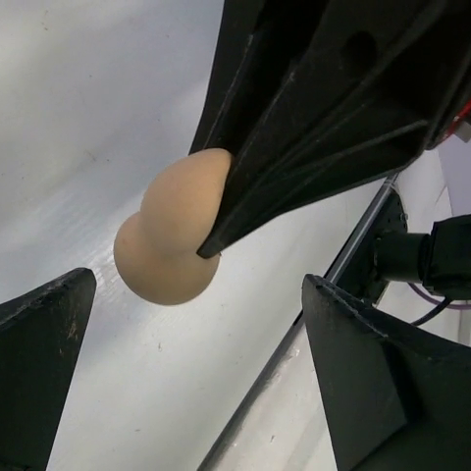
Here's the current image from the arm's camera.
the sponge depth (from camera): 110 millimetres
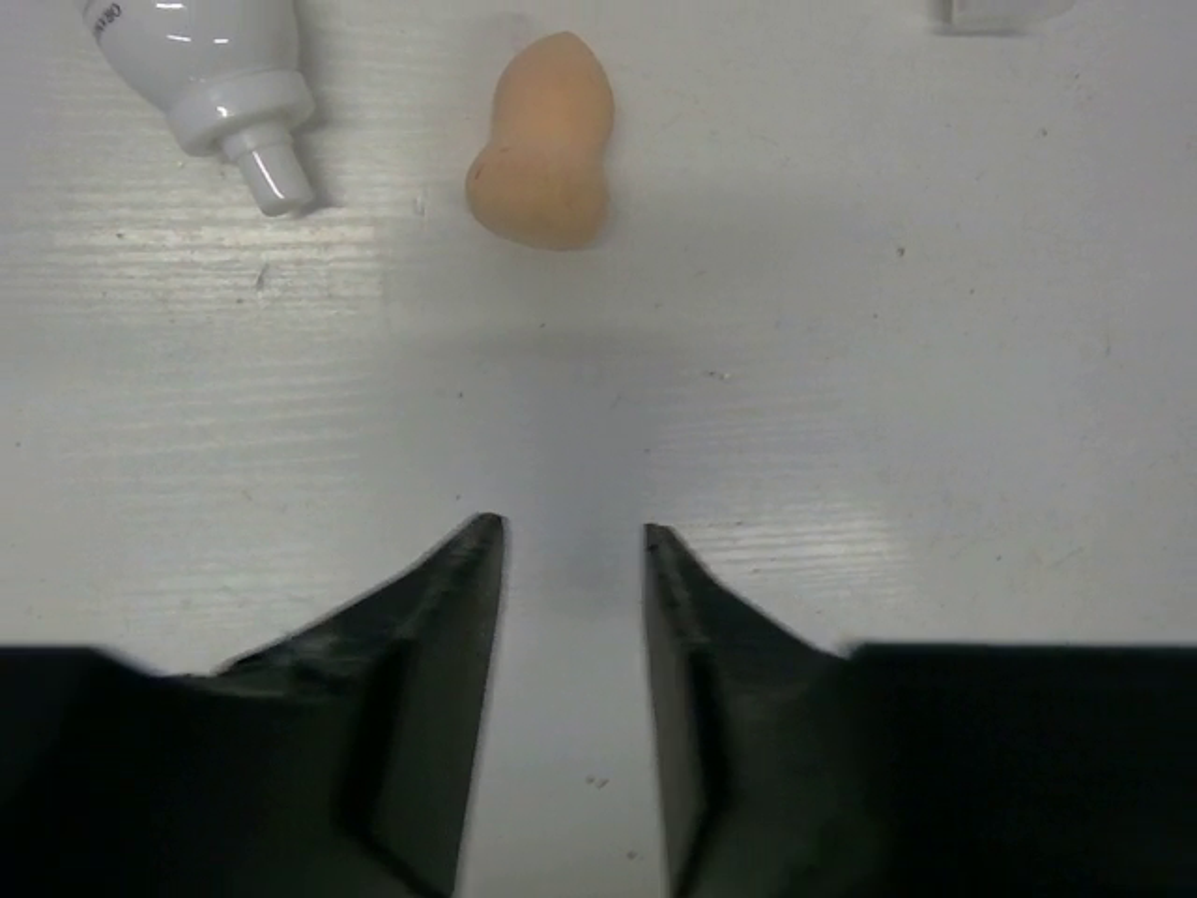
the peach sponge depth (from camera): 186 millimetres
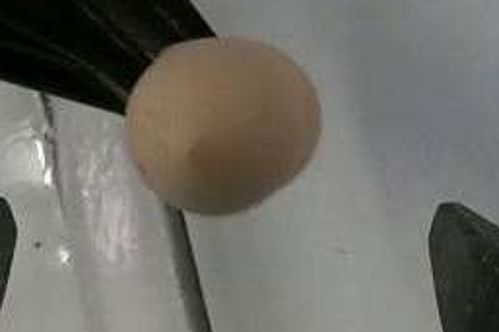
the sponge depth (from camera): 126 millimetres
